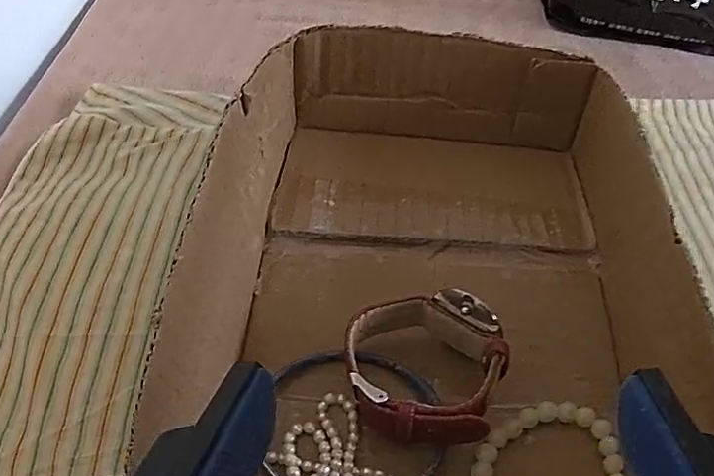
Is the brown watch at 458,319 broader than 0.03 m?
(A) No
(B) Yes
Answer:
(B)
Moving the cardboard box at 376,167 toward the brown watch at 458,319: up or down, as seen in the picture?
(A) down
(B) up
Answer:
(A)
